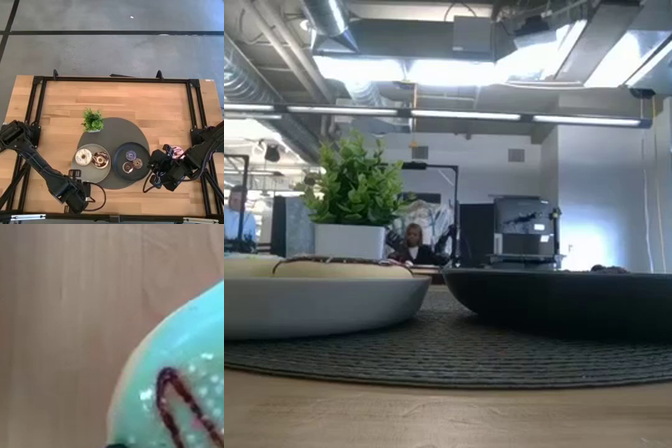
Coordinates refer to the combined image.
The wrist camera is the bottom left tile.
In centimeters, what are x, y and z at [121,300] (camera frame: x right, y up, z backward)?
(0.2, 0.8, -11.1)

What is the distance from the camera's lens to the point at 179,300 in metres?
0.111

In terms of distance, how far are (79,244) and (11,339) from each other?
0.087ft

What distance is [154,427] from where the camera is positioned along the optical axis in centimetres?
9.0

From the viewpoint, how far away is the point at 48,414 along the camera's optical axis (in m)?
0.113

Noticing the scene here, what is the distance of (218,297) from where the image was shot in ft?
0.294

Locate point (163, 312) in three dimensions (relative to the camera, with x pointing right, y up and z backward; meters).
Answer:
(0.012, 0.005, -0.111)

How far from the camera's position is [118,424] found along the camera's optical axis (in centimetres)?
9.5

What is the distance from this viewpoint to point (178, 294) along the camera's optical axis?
11.1 cm

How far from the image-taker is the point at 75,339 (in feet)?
0.365

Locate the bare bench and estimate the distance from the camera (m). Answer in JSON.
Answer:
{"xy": [54, 274], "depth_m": 0.110}

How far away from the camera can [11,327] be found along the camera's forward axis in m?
0.111
